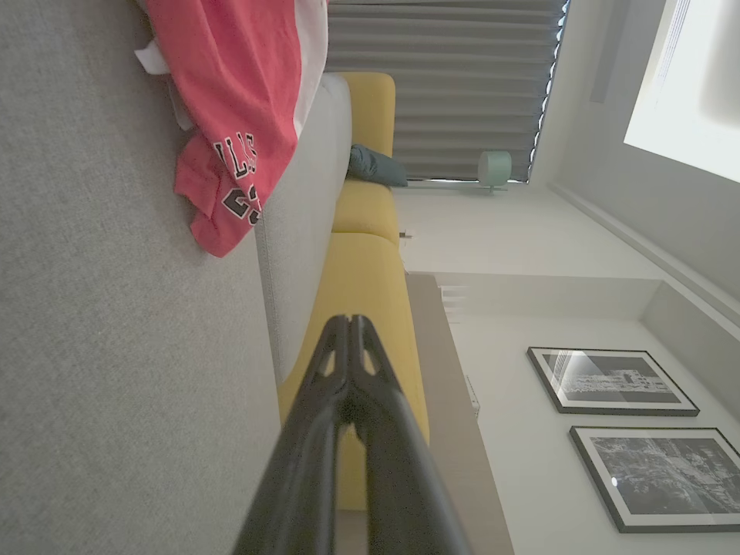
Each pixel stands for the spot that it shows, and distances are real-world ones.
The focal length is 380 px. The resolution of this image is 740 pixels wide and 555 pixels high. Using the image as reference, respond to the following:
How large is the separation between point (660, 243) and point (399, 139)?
2.277m

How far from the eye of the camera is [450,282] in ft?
7.093

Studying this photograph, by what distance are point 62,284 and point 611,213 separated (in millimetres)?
3550

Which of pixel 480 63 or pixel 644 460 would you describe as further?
pixel 480 63

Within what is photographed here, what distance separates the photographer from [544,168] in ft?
12.579

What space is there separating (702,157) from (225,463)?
299.9 cm

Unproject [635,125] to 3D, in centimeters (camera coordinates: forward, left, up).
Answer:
(277.7, -188.8, 108.5)

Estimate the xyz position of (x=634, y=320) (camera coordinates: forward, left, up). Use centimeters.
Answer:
(231.0, -158.2, -25.8)

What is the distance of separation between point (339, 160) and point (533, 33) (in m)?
2.706

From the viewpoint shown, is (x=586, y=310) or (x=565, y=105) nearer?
(x=586, y=310)

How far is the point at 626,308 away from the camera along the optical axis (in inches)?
89.72

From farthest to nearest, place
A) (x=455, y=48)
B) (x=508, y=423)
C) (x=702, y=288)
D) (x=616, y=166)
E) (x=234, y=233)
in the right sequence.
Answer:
(x=455, y=48), (x=616, y=166), (x=702, y=288), (x=508, y=423), (x=234, y=233)

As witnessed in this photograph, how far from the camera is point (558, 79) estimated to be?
345.4 centimetres

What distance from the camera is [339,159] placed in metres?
1.712

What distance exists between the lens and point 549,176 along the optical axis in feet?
12.692

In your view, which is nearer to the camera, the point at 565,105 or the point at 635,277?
the point at 635,277

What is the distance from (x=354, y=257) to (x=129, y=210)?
1.361 metres

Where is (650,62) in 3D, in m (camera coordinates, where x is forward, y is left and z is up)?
(2.613, -1.884, 1.452)

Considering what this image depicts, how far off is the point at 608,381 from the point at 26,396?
2.133 metres

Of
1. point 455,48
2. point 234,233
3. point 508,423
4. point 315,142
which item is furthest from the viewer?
point 455,48

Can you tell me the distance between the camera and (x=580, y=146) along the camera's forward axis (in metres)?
3.466

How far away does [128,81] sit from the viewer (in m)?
0.186

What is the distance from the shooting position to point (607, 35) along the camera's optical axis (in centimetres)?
312.5
